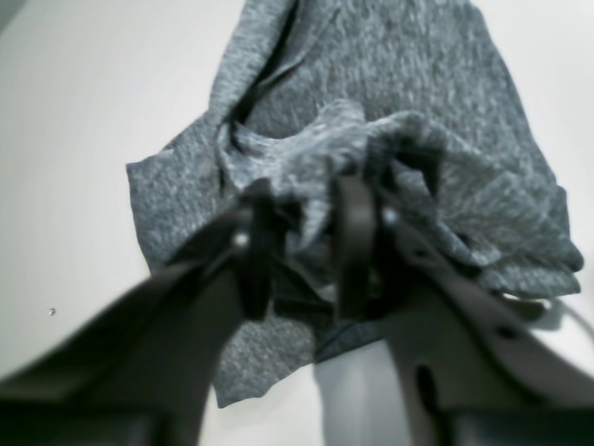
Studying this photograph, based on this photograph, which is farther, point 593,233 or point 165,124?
point 165,124

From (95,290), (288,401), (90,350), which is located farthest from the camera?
(95,290)

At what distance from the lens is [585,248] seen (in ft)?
0.424

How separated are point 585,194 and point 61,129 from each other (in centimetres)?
38.6

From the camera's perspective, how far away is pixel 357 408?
0.569ft

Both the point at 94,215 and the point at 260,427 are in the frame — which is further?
the point at 94,215

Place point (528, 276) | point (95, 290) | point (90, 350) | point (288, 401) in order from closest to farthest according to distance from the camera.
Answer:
point (90, 350) < point (528, 276) < point (288, 401) < point (95, 290)

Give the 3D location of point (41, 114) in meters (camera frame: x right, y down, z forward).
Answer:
(-0.244, -0.104, 0.332)

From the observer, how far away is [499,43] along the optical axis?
0.484ft

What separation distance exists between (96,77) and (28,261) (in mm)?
184

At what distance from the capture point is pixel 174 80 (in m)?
0.250

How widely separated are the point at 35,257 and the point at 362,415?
1.060 ft

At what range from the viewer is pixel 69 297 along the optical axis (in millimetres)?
295

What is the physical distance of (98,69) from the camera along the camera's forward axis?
0.293 metres

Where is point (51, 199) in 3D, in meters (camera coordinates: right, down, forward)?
(-0.222, -0.021, 0.315)

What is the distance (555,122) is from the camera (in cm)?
13.6

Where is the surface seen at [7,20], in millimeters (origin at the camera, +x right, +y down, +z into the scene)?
(-313, -219, 374)

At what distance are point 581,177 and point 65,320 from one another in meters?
0.371

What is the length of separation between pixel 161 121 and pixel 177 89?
0.026 metres

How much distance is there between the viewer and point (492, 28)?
0.489ft

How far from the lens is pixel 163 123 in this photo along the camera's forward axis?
252 mm

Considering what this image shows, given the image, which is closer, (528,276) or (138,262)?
(528,276)

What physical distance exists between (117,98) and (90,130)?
4.1cm
